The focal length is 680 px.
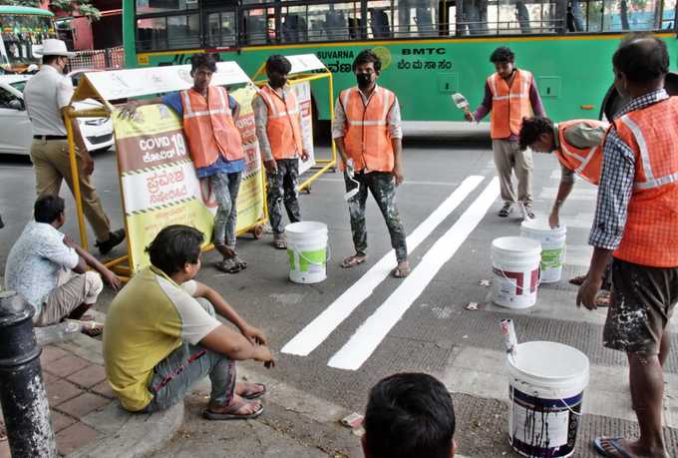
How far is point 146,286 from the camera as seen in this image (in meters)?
3.27

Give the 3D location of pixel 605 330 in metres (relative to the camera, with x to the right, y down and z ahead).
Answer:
(1.28, 0.49, 3.26)

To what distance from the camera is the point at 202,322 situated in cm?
328

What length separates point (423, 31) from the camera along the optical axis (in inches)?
472

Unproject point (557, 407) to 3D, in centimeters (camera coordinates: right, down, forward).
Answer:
(103, 84, 319)

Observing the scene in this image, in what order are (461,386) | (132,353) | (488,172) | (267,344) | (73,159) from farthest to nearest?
(488,172)
(73,159)
(267,344)
(461,386)
(132,353)

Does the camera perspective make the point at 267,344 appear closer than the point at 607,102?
Yes

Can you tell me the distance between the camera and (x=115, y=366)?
336cm

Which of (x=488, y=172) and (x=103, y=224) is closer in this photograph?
(x=103, y=224)

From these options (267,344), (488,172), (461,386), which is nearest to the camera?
(461,386)

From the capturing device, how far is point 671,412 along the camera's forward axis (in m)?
3.70

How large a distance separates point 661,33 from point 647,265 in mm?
8822

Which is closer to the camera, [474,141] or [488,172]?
[488,172]

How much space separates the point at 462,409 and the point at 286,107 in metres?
4.02

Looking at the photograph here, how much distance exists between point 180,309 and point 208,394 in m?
0.99

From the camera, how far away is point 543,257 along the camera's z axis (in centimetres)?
571

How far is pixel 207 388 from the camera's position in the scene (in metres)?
4.10

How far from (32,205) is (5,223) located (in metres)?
0.91

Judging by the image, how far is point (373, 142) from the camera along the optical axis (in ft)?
19.3

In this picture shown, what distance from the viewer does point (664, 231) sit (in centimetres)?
304

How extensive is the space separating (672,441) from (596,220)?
1271 mm

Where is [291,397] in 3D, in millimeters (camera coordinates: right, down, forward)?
(-283, 1006, 4051)

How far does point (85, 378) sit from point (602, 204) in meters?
3.04
